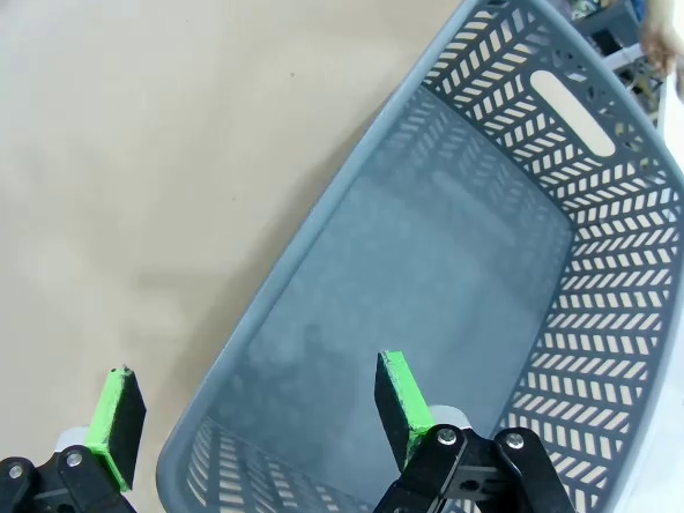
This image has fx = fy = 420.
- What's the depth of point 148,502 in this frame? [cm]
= 20.5
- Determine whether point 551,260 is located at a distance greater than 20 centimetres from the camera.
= yes
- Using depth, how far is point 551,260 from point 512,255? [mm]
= 41
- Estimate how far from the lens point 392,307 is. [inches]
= 10.9
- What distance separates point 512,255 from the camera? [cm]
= 30.7
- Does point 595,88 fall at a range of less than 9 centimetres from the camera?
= no
